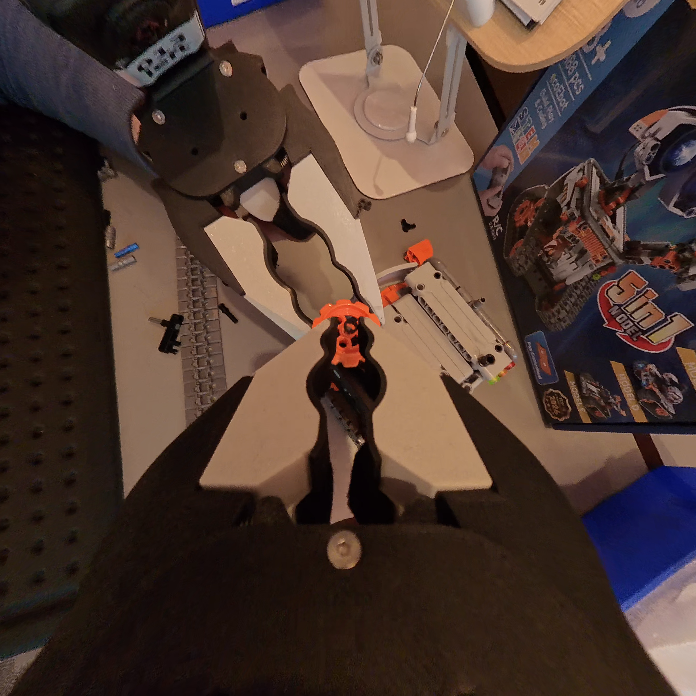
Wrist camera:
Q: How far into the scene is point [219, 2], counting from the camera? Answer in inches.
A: 14.8 in
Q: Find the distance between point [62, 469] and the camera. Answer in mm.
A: 235 mm
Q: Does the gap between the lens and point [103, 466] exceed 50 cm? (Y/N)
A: N
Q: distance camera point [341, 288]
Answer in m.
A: 0.321 m
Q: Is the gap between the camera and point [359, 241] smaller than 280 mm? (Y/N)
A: Y
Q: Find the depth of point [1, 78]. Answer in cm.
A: 25.9 cm
